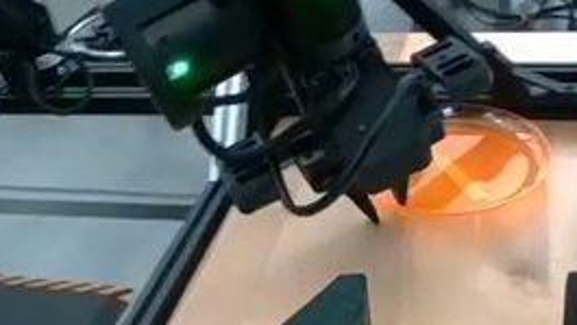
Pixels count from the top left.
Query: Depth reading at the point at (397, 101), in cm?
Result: Approx. 39.2 cm.
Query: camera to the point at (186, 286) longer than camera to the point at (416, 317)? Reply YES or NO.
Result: YES.
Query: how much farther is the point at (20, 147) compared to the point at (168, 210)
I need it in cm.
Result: Approx. 47.4 cm.
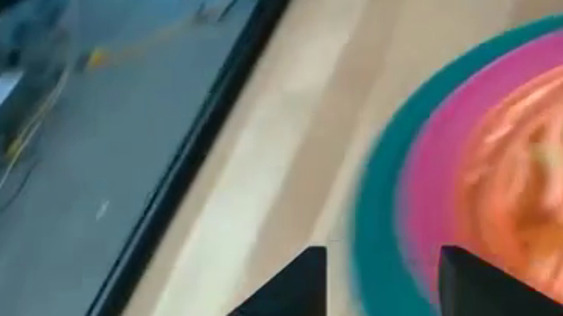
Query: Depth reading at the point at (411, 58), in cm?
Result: Approx. 39.2 cm.
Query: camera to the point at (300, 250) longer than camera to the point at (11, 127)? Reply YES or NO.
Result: NO.
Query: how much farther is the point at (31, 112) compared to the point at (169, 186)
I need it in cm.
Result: Approx. 259.7 cm.
